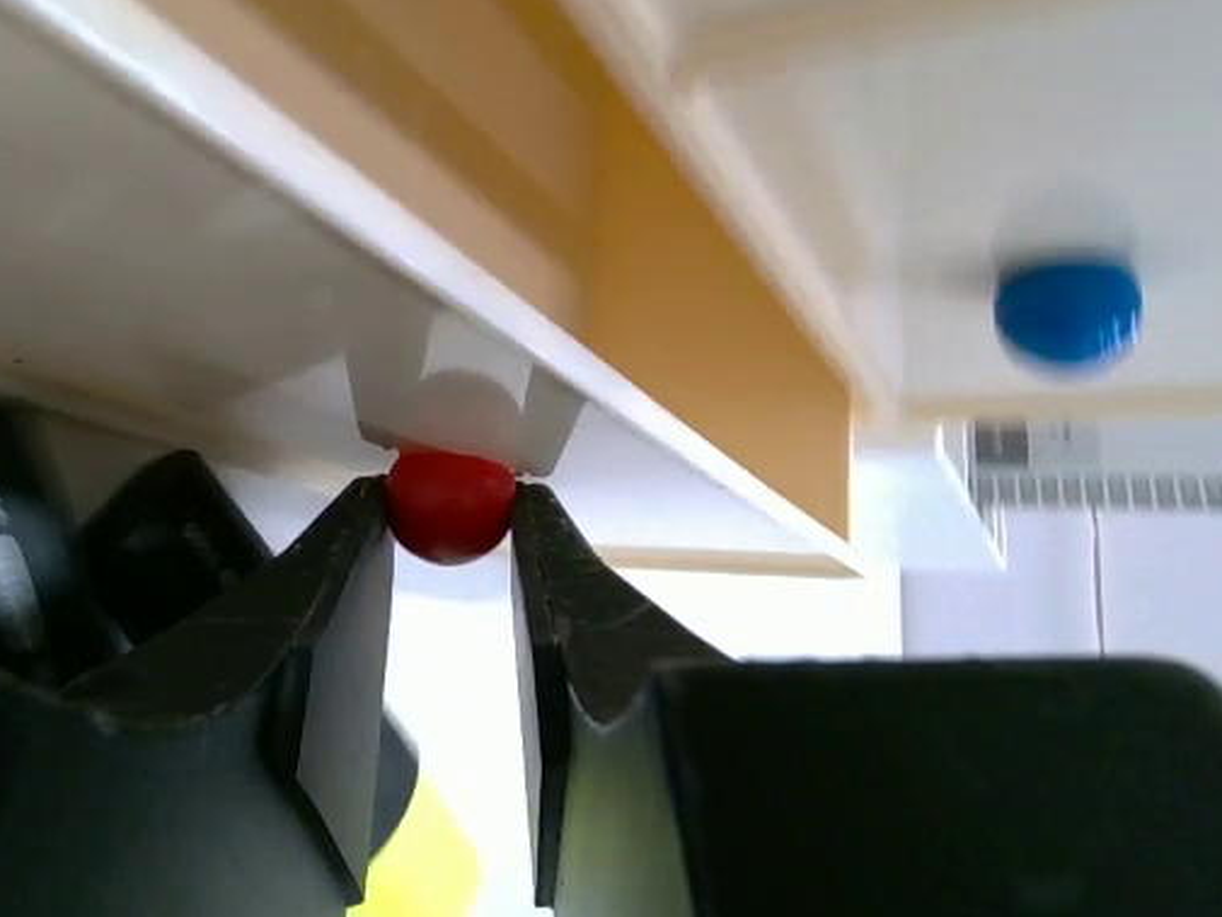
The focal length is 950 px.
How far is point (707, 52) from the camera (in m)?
0.096
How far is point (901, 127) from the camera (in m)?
0.106
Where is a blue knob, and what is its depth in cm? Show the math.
Position in the image: (1070, 315)
Edges: (1068, 260), (1068, 368)
Size in the image = 368 - 260 = 108 px
Real size ~ 1.6 cm
Depth = focal length * real size / size in the image = 950 * 1.6 / 108 = 14.1 cm
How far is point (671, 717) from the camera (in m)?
0.038
